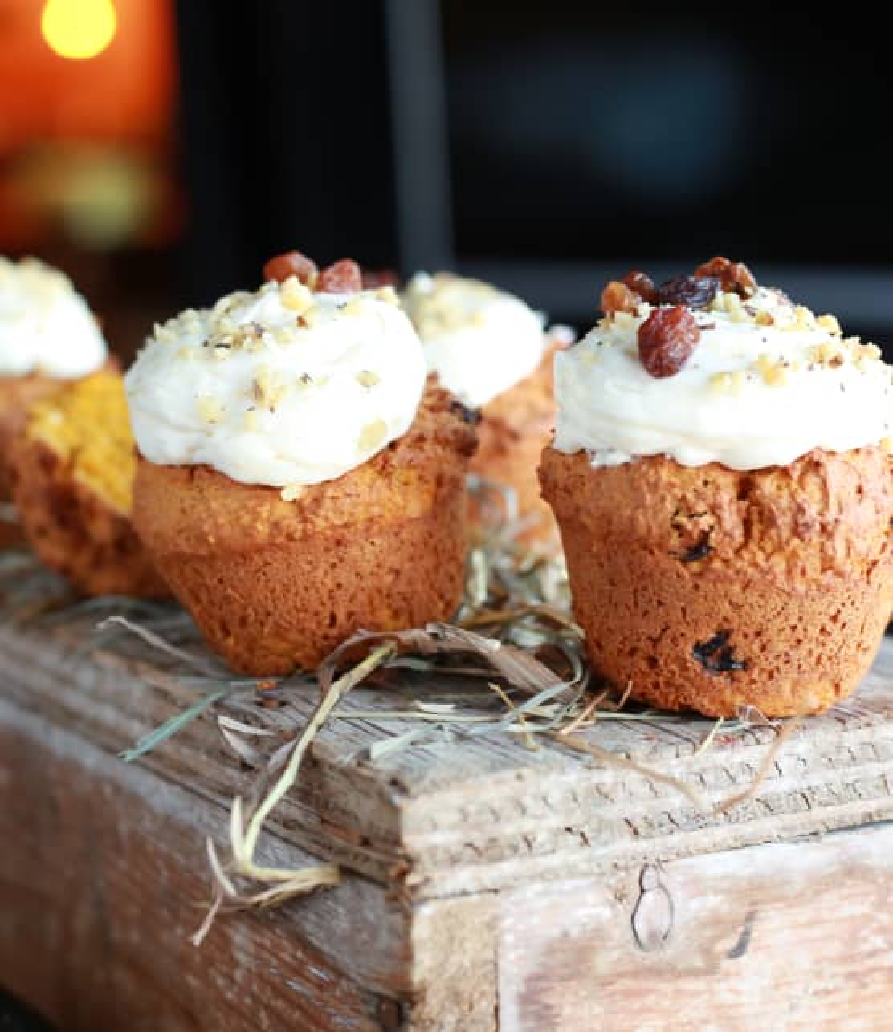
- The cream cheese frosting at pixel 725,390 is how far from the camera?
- 41.1 cm
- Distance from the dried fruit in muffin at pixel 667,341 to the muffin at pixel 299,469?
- 8.2 cm
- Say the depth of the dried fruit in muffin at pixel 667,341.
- 41.5 cm
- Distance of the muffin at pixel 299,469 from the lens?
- 45.0 cm
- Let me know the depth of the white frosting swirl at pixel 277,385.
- 44.3 cm
